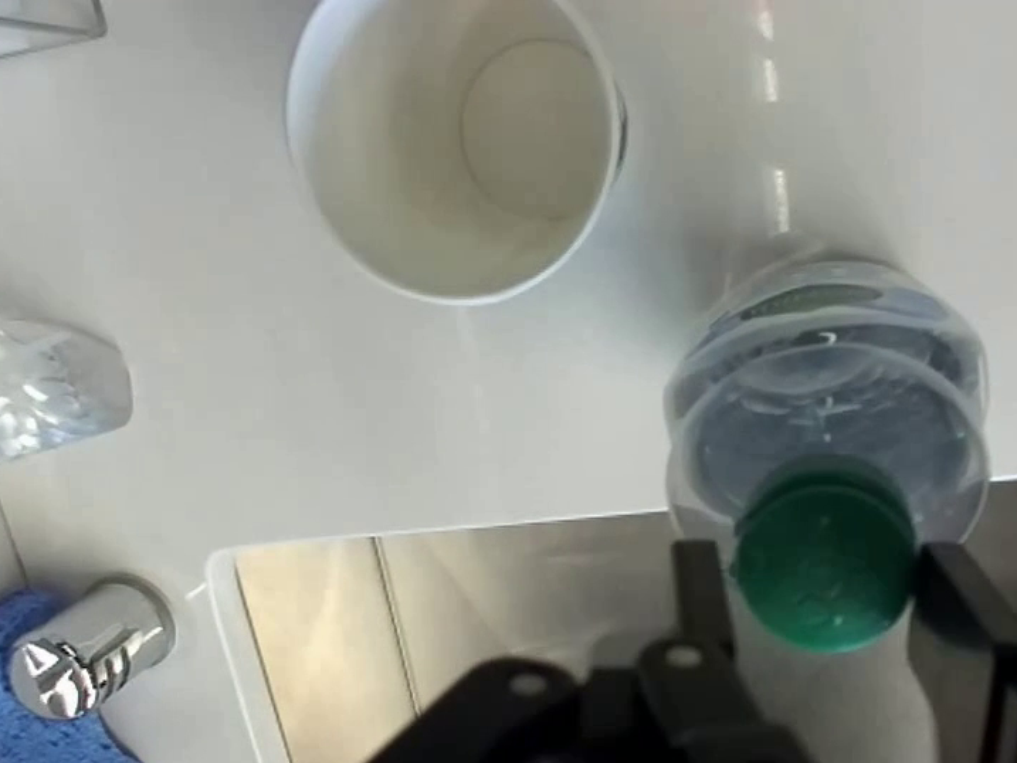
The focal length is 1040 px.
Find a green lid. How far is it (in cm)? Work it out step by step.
Pixel: (826, 567)
Endpoints: (815, 651), (831, 470)
Size in pixels = √((831 - 815)² + (651 - 470)²) = 182 px
Actual size ≈ 3.1 cm
Depth = focal length · actual size / size in pixels = 1040 · 3.1 / 182 = 17.7 cm
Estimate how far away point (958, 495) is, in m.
0.209
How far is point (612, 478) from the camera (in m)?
0.413
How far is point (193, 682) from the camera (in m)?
0.482
